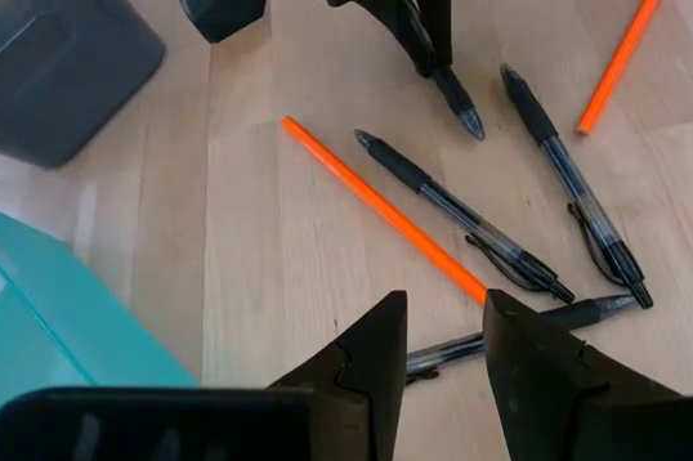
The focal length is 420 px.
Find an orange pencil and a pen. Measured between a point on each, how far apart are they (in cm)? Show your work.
Orange pencil: at (639, 25), depth ≈ 21.9 cm
Pen: at (590, 214), depth ≈ 18.9 cm
Gap across the image ≈ 10.9 cm
Depth gap = 21.9 - 18.9 = 3.0 cm
Total distance = sqrt(gap across the image^2 + depth gap^2) = sqrt(10.9^2 + 3.0^2) = 11.3 cm
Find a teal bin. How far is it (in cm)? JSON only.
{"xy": [72, 341], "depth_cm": 16.4}
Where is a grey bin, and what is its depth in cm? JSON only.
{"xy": [77, 47], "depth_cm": 24.9}
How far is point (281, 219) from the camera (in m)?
0.234
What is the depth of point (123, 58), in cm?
27.2
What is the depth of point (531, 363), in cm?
7.4
